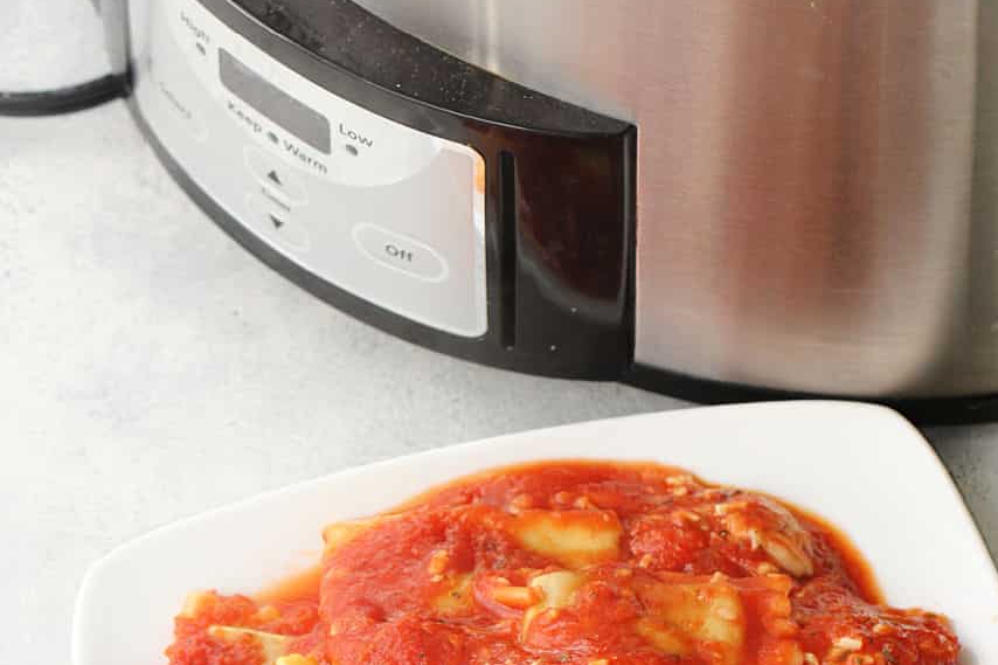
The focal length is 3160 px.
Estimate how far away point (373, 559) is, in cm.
82.4
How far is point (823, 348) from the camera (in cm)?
86.4
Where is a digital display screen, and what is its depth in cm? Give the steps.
Position in the image: (276, 104)
Edge pixels: (220, 62), (332, 144)
Apparent size = √((332 - 220)² + (144 - 62)²) = 139 px
True size ≈ 3.7 cm
Distance = focal length × true size / apparent size = 3160 × 3.7 / 139 = 84.1 cm
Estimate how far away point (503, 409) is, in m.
0.920
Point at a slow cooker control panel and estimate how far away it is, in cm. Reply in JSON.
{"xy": [358, 136], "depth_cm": 82.7}
